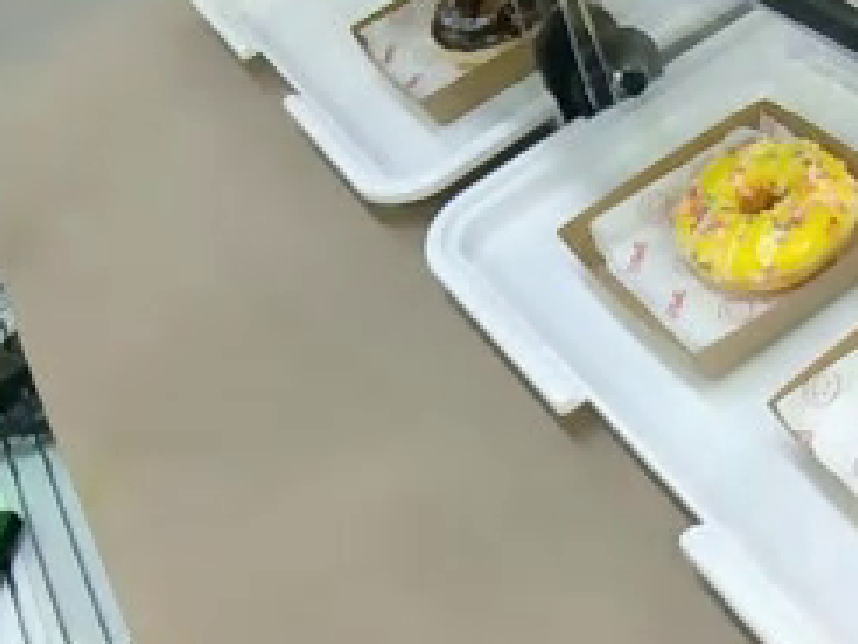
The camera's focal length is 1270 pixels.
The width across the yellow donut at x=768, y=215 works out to 9.3 centimeters.
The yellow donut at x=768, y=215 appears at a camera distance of 61.4 centimeters.
